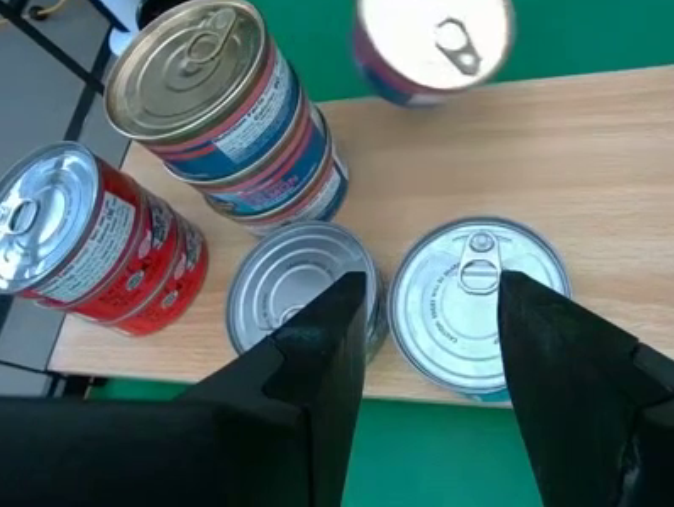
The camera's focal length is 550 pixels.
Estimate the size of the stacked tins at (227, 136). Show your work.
Physical span ≈ 12.4 cm
Endpoints: (154, 19), (282, 223)
Apparent span = √((282 - 154)² + (223 - 19)²) = 241 px
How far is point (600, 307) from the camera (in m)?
0.268
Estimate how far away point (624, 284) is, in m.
0.270
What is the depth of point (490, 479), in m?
0.289
